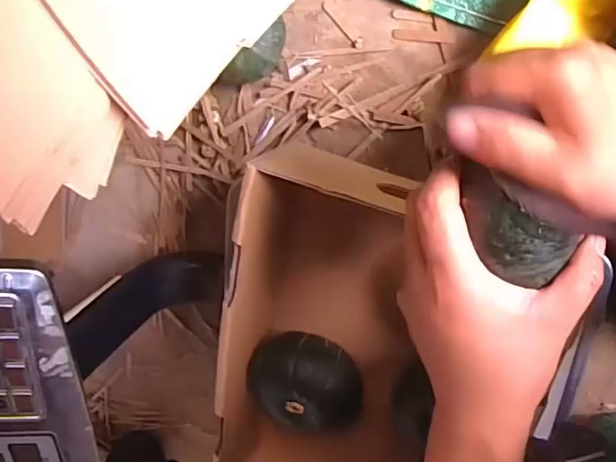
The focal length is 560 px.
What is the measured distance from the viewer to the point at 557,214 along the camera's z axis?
0.224 metres

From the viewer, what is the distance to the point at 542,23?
396mm

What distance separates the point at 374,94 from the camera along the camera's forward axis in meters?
0.503

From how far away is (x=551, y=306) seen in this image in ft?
0.762

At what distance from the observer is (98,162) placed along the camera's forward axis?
0.263 metres

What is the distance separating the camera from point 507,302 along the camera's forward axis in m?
0.237

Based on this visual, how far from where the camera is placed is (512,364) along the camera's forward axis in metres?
0.234

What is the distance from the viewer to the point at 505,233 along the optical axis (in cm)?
22.7

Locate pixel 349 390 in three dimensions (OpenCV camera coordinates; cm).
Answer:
(2.7, 13.3, 45.3)

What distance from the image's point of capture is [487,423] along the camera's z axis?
0.239 m

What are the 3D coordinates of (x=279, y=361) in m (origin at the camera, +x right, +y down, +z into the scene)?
(-0.028, 0.106, 0.451)

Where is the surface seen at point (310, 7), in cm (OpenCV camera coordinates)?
(-0.6, -20.9, 50.1)
